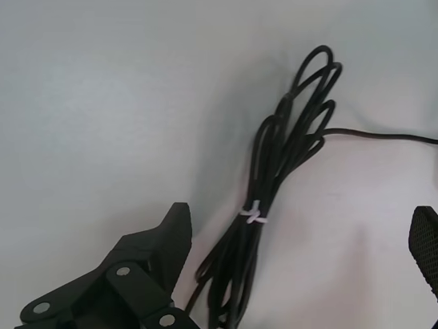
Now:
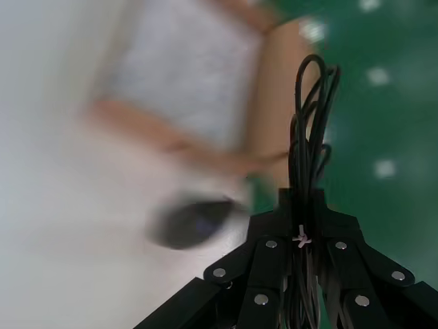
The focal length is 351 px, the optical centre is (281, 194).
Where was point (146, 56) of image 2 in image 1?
out of view
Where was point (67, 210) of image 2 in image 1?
out of view
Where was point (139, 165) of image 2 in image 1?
out of view
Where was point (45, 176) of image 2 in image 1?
[433, 36]
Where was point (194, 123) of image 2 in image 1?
out of view
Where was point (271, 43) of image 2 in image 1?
out of view
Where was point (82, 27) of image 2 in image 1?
out of view
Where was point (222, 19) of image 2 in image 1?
out of view
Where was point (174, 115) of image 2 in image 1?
out of view
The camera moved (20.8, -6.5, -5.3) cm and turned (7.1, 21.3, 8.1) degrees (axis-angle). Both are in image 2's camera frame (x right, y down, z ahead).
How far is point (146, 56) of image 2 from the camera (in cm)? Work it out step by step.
In image 1: out of view, so can't triangulate
Estimated depth ≈ 39.2 cm
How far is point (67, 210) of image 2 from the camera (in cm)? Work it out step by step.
In image 1: out of view, so can't triangulate
Estimated depth ≈ 31.8 cm
